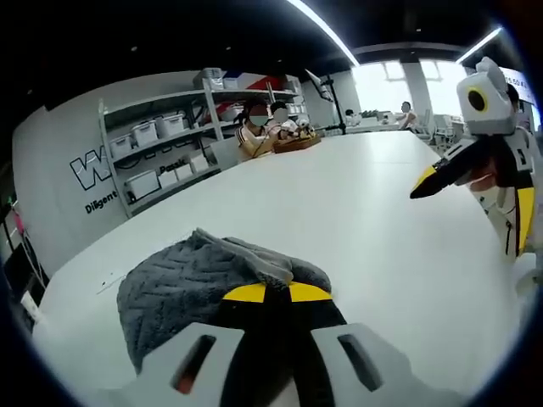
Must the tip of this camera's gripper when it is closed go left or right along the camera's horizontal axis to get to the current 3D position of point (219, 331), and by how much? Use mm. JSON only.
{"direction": "left", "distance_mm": 19}

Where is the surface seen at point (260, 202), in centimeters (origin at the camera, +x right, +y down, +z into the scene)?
(-3.4, -0.4, 43.5)

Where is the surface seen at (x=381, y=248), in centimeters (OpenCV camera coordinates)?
(12.7, 5.3, 18.5)

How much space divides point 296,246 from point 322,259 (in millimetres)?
48

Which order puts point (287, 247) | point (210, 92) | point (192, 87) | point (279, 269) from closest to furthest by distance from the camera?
point (279, 269) → point (287, 247) → point (210, 92) → point (192, 87)

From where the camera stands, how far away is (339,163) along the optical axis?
1.966 feet

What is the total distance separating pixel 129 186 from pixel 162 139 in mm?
707

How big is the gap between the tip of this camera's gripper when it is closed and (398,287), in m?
0.12

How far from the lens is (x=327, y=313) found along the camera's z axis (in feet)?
0.24

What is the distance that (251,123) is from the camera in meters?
1.42

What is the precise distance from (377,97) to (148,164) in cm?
627.9

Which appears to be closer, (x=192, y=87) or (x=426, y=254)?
(x=426, y=254)

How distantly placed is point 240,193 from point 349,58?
18.574 feet

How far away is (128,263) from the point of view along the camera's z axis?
0.29 m

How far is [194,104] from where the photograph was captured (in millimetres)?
2520

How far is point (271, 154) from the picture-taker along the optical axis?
131.8 cm

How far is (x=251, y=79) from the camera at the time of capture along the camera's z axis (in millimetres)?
3711

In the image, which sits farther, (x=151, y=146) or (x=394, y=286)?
(x=151, y=146)

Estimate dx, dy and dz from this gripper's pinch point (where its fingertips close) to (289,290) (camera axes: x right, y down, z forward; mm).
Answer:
(11, 0, -27)

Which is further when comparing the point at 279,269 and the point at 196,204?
the point at 196,204

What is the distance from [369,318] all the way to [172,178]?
2361 millimetres

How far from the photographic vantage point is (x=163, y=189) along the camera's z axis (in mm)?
1851

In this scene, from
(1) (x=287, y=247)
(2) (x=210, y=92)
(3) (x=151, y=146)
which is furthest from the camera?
(2) (x=210, y=92)

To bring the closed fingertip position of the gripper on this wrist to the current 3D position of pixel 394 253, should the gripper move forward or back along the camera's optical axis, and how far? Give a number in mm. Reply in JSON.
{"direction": "forward", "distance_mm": 43}

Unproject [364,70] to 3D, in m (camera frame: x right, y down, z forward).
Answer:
(2.910, -4.339, 4.133)

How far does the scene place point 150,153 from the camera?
2.07 metres

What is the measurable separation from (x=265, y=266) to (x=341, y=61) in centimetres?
607.2
